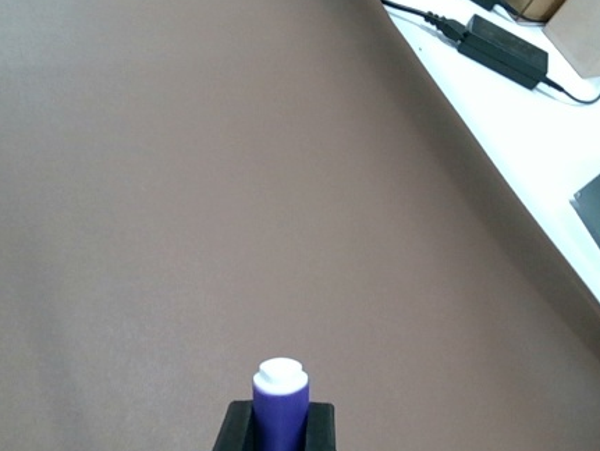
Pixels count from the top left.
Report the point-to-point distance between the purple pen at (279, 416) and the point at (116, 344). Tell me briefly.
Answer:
The Euclidean distance from the purple pen at (279, 416) to the point at (116, 344) measures 208 millimeters.
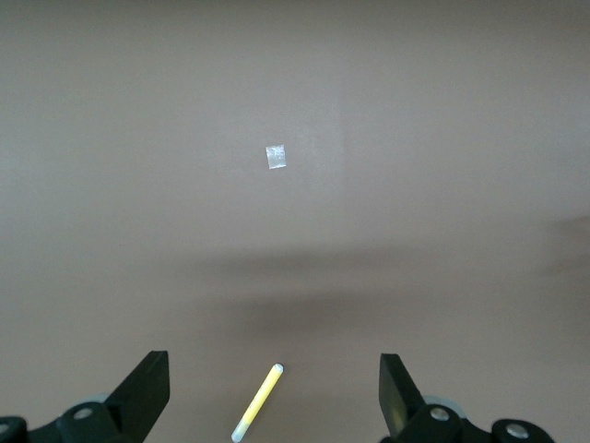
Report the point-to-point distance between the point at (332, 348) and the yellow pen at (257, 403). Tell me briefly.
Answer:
The Euclidean distance from the point at (332, 348) to the yellow pen at (257, 403) measures 135 millimeters.
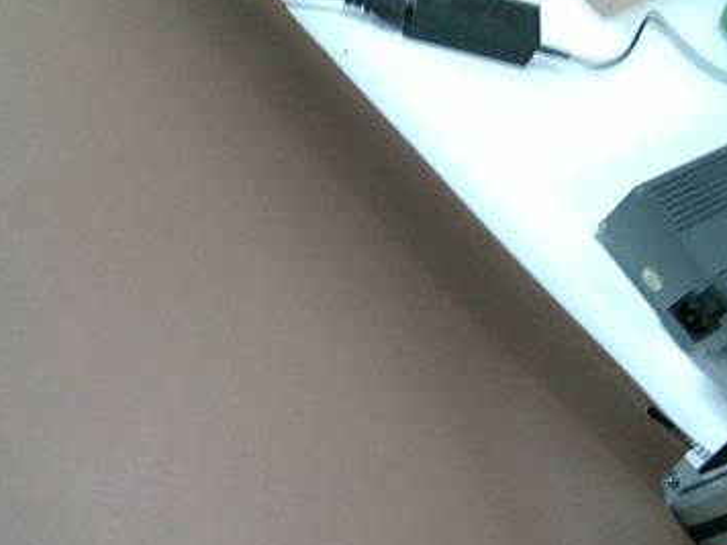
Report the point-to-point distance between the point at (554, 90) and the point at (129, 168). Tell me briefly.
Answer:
The Euclidean distance from the point at (554, 90) to the point at (129, 168) measures 347 millimeters.
